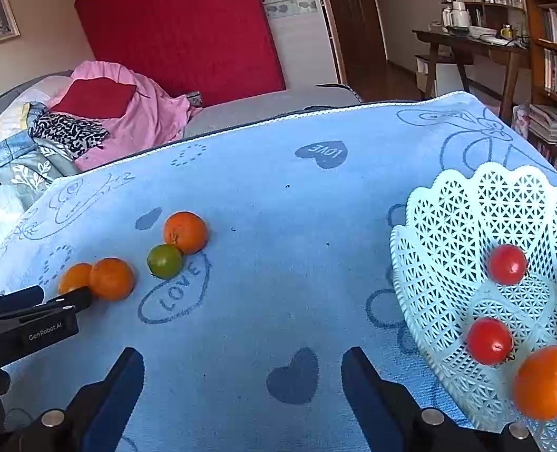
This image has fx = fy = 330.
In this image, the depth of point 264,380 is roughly 17.7 cm.
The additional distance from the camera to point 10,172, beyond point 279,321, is 61.9 cm.
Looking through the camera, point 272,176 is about 36.1 cm away.
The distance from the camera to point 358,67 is 449.2 cm.
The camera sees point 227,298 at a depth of 23.4 cm.
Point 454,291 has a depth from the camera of 18.3 cm.
